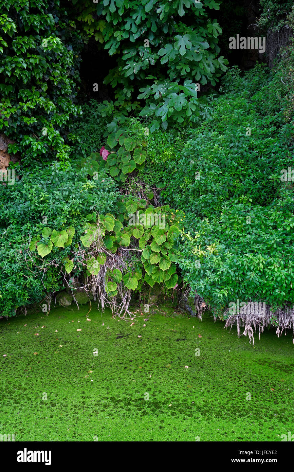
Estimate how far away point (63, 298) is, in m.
3.60
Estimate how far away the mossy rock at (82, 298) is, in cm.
360.9
